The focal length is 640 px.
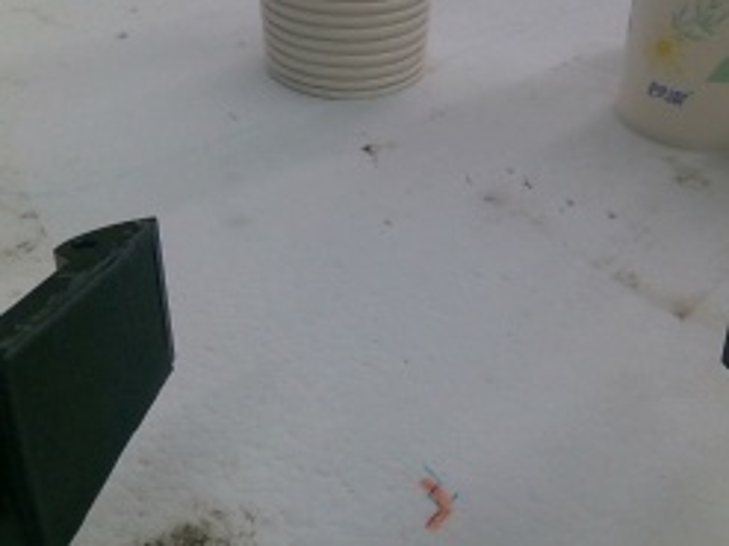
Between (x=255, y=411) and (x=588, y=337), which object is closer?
(x=255, y=411)

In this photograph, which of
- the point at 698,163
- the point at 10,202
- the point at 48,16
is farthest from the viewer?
the point at 48,16

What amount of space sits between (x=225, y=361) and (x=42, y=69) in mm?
193

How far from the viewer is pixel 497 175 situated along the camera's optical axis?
220 millimetres

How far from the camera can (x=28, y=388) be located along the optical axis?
0.063 metres

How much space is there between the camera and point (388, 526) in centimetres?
12.3

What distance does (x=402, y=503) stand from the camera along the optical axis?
127 millimetres

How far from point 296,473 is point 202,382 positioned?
3.3 cm

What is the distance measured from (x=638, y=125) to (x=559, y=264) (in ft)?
0.318

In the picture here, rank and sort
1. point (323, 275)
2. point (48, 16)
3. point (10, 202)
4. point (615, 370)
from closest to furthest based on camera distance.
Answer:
1. point (615, 370)
2. point (323, 275)
3. point (10, 202)
4. point (48, 16)

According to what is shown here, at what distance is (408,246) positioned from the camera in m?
0.189

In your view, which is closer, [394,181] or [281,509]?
[281,509]

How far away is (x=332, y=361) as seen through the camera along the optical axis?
15.4 centimetres

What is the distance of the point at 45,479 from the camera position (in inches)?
2.60

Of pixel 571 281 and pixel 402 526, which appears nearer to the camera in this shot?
pixel 402 526

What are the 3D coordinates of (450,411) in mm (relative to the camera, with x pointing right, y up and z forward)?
(19, -31, 144)

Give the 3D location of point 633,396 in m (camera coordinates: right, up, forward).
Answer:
(0.063, -0.029, 0.149)

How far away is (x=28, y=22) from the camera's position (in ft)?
1.031

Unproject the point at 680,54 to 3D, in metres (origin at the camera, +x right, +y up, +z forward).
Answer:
(0.112, 0.077, 0.218)

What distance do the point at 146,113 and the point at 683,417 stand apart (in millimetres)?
209

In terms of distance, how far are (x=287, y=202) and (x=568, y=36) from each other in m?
0.205

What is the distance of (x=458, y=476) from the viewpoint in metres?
0.131

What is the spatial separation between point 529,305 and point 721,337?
0.163 ft
